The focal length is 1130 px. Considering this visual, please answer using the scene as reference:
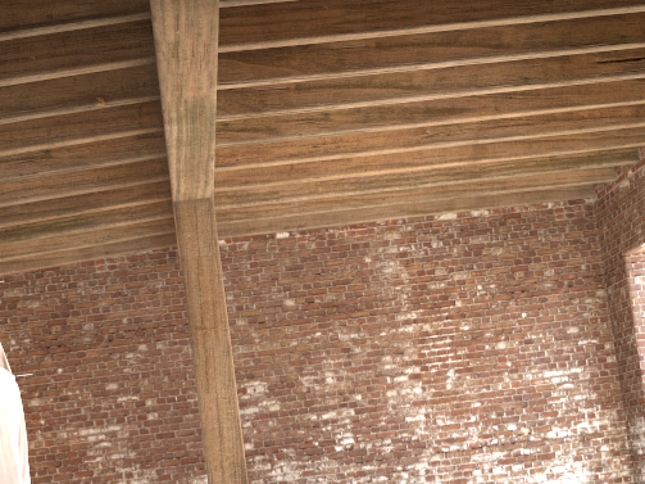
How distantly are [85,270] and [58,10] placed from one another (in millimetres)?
5360

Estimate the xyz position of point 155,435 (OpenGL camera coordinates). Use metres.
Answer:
(-1.58, -1.82, -10.56)

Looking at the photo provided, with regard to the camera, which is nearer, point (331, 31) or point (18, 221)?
point (331, 31)

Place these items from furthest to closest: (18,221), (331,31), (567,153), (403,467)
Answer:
(403,467) → (567,153) → (18,221) → (331,31)

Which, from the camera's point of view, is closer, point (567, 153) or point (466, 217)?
point (567, 153)

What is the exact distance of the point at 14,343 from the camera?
10615mm

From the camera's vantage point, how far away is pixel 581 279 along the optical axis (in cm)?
1132

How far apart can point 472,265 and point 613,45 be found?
4198mm

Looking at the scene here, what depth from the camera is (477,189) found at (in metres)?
10.7

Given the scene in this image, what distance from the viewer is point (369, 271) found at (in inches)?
438

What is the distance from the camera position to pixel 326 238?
439 inches

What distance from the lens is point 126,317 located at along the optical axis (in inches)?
424

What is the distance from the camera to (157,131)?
26.6 feet

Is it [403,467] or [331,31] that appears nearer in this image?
[331,31]

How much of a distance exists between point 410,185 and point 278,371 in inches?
87.3

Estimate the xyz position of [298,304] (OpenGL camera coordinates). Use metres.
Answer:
(-0.24, -0.61, -10.98)

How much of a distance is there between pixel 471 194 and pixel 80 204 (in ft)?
12.0

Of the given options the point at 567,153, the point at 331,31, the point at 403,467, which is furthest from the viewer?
the point at 403,467

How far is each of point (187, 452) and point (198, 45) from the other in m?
5.75

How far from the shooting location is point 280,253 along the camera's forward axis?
11.1 metres

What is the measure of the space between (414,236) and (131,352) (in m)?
2.98

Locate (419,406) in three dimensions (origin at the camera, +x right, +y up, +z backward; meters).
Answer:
(0.95, -1.58, -10.88)

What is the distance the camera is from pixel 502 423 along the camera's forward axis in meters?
10.9
